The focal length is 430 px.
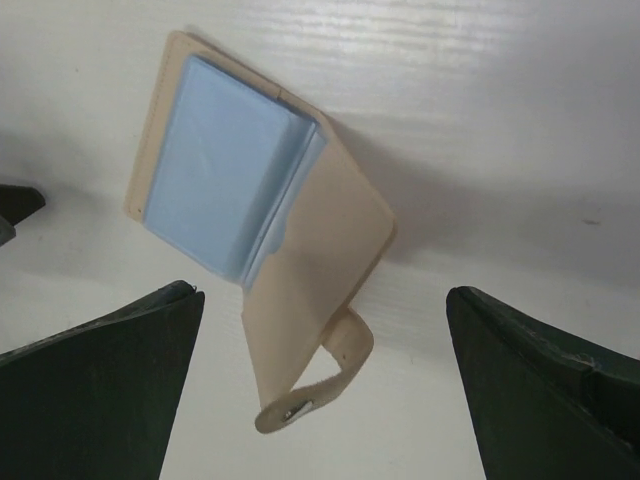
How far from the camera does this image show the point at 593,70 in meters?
0.15

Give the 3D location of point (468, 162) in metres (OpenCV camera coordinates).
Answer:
(0.060, -0.031, 0.173)

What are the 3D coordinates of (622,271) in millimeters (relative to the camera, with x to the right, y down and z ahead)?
(120, 12, 166)

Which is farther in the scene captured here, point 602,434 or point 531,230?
point 531,230

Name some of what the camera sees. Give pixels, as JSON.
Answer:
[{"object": "holder", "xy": [310, 251]}]

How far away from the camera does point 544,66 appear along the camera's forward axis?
0.15 m

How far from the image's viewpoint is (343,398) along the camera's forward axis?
24.3cm

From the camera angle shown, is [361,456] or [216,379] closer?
[361,456]

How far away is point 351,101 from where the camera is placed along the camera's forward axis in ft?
0.60

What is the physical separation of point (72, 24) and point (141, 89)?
0.163 feet

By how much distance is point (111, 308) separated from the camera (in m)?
0.29

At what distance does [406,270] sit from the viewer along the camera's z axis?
0.20 metres

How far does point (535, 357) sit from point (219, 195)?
0.533 feet

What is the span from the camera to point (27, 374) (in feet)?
0.23

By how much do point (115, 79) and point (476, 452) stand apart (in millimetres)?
270

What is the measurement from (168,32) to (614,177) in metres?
0.20

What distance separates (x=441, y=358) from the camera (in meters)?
0.21

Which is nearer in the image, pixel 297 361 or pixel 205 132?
pixel 297 361
